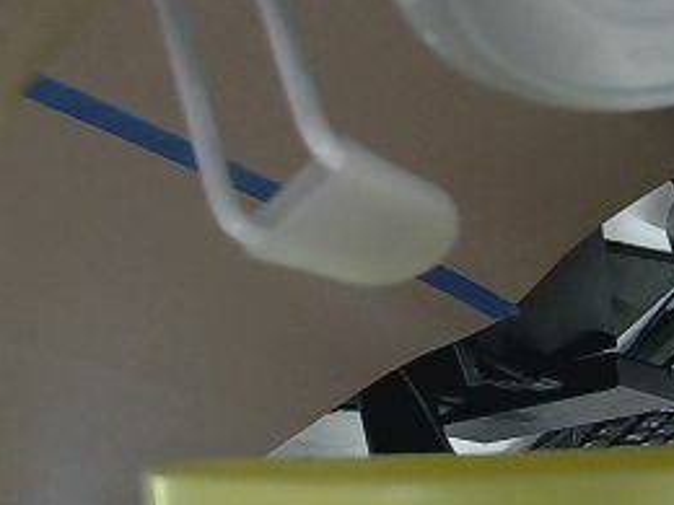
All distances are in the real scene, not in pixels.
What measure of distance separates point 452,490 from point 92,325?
1.147 ft

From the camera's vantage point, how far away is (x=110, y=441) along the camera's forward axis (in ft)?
1.659

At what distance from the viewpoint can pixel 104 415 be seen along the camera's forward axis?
487mm

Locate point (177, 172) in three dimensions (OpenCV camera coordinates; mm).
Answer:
(-49, -25, 374)

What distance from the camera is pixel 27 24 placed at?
0.089 m

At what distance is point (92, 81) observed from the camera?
1.110 ft

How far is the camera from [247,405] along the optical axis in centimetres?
49.8

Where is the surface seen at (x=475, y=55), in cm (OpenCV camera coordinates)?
(1.5, -2.1, 12.6)

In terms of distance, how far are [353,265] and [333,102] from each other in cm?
21.2

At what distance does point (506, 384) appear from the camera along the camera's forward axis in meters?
0.642

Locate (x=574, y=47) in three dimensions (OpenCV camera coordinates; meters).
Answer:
(0.025, -0.021, 0.125)

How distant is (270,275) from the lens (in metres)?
0.427

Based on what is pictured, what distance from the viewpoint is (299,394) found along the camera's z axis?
499mm

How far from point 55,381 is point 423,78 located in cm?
19.5

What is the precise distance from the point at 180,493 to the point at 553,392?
0.553 metres

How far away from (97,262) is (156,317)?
41 mm

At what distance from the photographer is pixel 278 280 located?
1.415 feet
